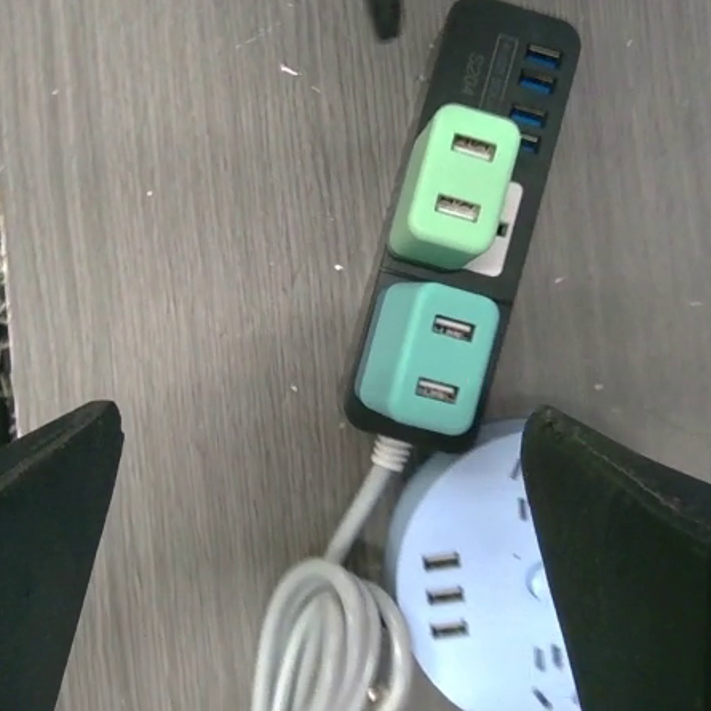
If objects were handed over in order from the top of the image to the bottom, which of the plug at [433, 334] or the black power strip would be handed over first?
the black power strip
If I poke the black power strip on its left side, will it slide toward the centre of the photo?
no
Which half of the frame is the worse place to drop a tool that must not touch the black power strip, left or right?
right
